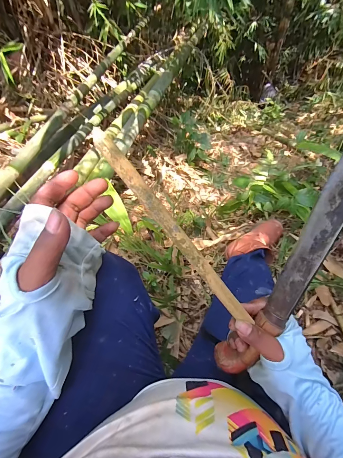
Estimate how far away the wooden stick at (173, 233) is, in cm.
27.5
